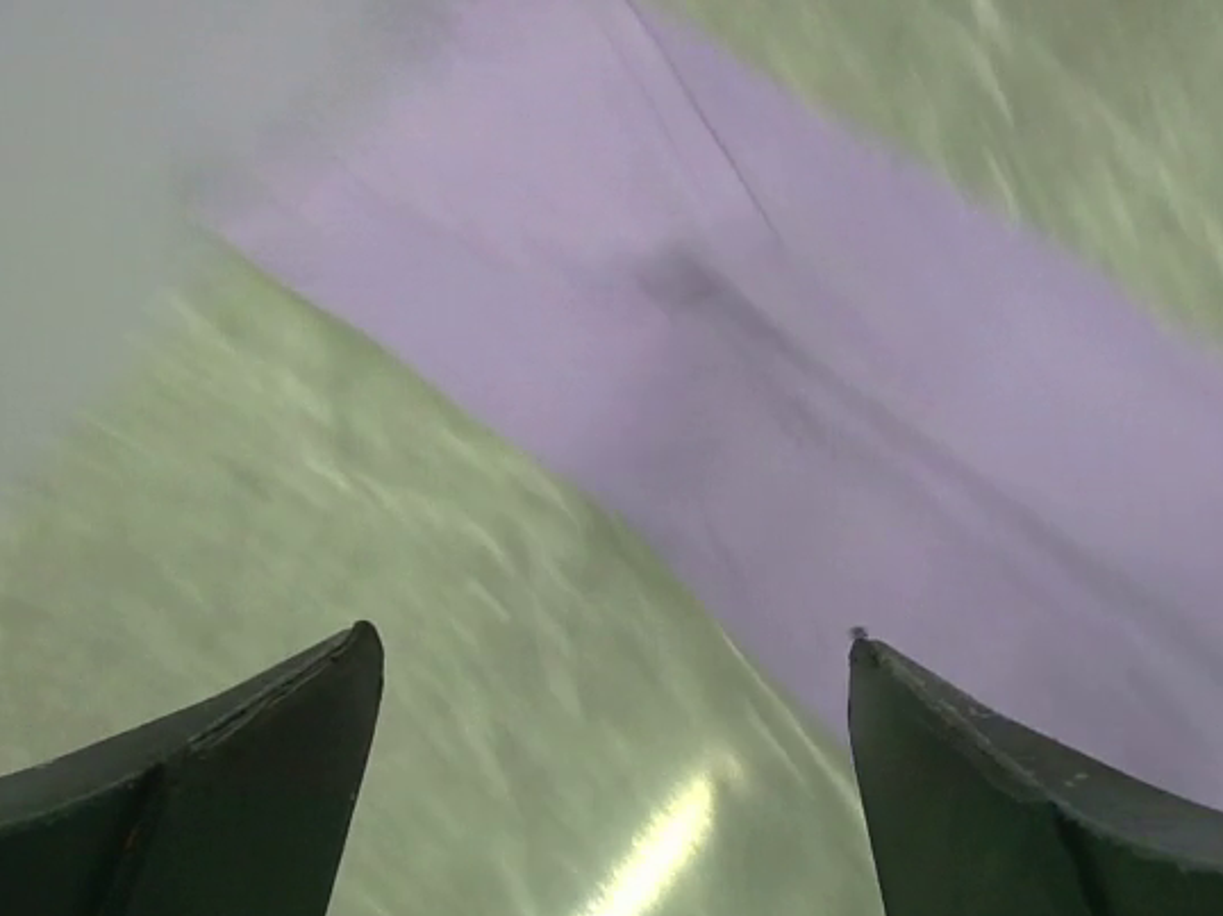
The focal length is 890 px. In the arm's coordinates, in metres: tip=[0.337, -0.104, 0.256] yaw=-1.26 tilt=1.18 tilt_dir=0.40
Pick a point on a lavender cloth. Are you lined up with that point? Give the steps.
Lavender cloth: at (869, 410)
Spot straight below the gripper: (755, 754)
Gap right in the image ≈ 0.056 m
Gap up in the image ≈ 0.153 m
Image right, in the arm's axes = (cos(yaw), sin(yaw)) = (cos(-1.26), sin(-1.26)) = (0.306, -0.952)
Image up, in the arm's axes = (-sin(yaw), cos(yaw)) = (0.952, 0.306)
Move = gap right * image right + gap up * image up = 0.056 * (0.306, -0.952) + 0.153 * (0.952, 0.306) = (0.163, -0.006) m
Goal = tip + move = (0.337, -0.104) + (0.163, -0.006) = (0.500, -0.110) m
Distance to move = sqrt(0.163^2 + (-0.006)^2) = 0.163 m
Lined up (within 0.02 m)? 0.163 >= 0.02, so no
